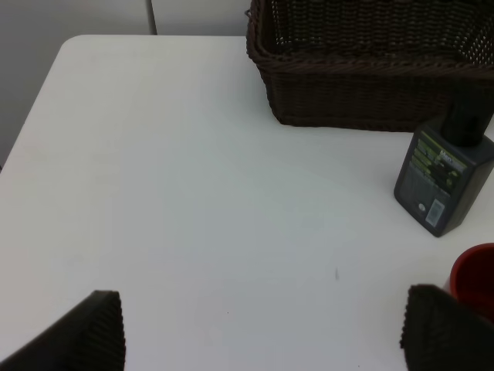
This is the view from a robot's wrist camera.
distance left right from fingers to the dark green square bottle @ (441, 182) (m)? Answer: 0.165 m to the right
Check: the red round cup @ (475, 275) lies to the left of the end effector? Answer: No
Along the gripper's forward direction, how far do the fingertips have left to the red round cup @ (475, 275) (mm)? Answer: 211 mm
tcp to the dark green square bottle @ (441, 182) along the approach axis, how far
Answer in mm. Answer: 281 mm
